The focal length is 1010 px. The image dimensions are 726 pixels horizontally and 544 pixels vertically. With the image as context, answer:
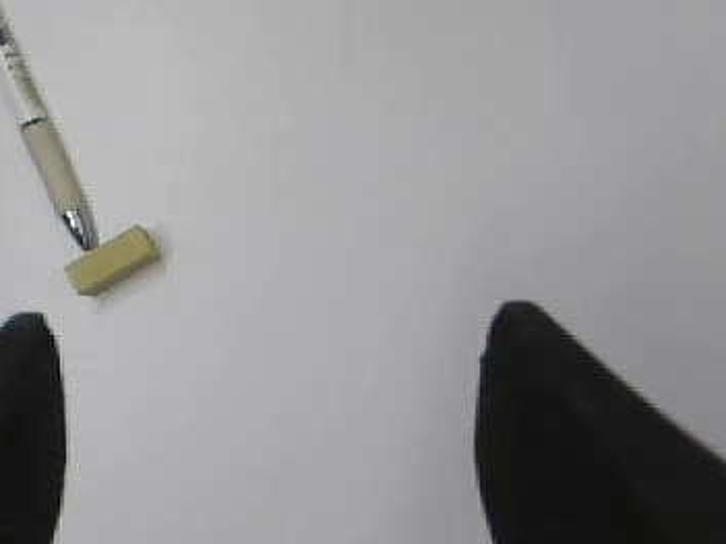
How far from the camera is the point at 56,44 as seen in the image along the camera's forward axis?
380mm

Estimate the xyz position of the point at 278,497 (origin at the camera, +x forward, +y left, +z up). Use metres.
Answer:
(0.376, 0.031, -0.081)

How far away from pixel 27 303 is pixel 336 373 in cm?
11.8

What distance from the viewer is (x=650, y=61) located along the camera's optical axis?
393 millimetres

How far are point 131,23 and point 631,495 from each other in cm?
33.8

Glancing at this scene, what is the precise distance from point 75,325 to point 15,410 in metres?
0.28

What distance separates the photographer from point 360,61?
386mm

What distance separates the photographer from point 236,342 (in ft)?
1.24

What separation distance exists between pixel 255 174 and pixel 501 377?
279 millimetres

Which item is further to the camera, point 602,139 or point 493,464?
point 602,139

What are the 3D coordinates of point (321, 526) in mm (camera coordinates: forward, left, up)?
(376, 15, -91)

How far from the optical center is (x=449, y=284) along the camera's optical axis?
0.38 m

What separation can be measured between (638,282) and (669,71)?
0.267ft

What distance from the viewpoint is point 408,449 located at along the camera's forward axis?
37.9cm

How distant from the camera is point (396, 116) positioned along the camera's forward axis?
38.6cm

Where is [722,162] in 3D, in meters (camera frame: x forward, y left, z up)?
(0.392, -0.134, 0.042)

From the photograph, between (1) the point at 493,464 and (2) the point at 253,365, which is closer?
(1) the point at 493,464

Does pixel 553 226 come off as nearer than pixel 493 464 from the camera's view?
No

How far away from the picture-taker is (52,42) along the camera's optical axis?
0.38 meters

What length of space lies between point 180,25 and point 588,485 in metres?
0.33

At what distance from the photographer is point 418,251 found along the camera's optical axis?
0.38 m
